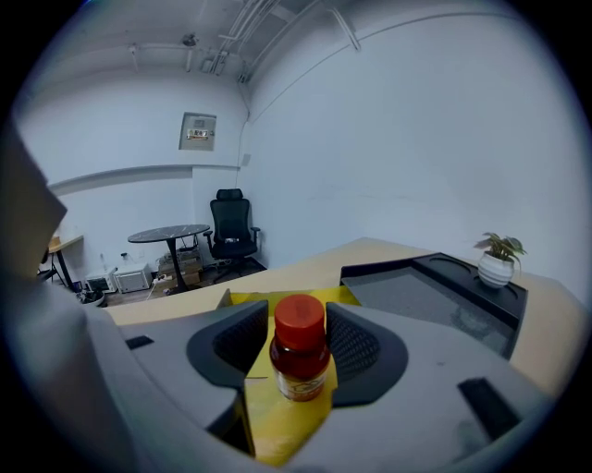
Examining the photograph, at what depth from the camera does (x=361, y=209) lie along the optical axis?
74.3 centimetres

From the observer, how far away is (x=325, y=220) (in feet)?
3.140

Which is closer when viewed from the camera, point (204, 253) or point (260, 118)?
point (260, 118)

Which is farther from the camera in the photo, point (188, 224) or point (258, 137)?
point (188, 224)

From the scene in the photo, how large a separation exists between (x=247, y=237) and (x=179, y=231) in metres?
0.899

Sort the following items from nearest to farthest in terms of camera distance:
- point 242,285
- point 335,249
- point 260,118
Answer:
point 242,285, point 335,249, point 260,118

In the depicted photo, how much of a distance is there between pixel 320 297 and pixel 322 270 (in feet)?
0.537

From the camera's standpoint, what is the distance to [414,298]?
0.457ft

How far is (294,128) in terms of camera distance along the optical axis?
104.7 centimetres

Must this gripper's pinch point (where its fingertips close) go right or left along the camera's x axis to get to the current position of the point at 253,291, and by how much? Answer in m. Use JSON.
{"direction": "left", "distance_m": 0.081}

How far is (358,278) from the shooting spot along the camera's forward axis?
7.96 inches

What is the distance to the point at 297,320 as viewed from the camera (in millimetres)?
81

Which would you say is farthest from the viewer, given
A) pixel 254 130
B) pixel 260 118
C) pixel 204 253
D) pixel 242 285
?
pixel 204 253

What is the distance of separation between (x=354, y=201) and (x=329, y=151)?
381 millimetres

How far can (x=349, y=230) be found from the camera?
823 millimetres

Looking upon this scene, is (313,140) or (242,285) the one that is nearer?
(242,285)

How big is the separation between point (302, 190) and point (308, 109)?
67.8 cm

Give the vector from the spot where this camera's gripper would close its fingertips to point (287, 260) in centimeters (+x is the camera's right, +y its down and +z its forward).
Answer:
(-8.6, 22.6, 128.1)

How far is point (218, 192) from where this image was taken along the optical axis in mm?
1709

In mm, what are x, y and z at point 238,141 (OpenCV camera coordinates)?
(-869, -1357, 1777)

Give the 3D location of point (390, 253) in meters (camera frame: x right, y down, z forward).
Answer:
(0.357, 0.080, 0.465)

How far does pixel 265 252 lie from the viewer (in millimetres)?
1753

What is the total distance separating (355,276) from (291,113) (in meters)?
1.435

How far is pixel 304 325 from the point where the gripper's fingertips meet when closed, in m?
0.032

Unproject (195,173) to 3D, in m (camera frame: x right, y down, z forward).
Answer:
(-1.365, -0.805, 1.562)

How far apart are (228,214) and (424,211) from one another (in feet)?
6.454

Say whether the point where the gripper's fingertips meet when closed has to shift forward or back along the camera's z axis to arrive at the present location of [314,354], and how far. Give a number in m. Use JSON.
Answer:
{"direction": "back", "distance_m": 0.022}
